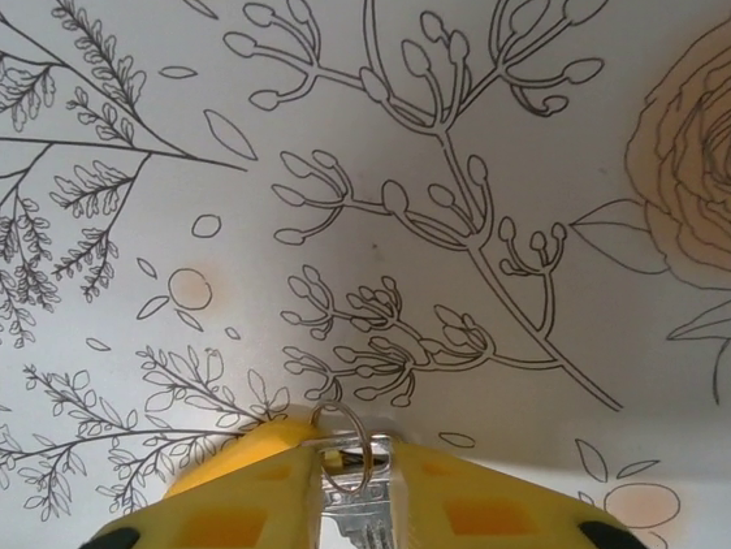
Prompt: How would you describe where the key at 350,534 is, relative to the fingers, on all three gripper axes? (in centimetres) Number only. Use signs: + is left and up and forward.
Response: [+0.1, -2.8, +0.8]

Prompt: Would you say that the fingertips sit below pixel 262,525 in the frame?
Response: no

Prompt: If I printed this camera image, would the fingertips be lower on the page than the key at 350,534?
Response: no

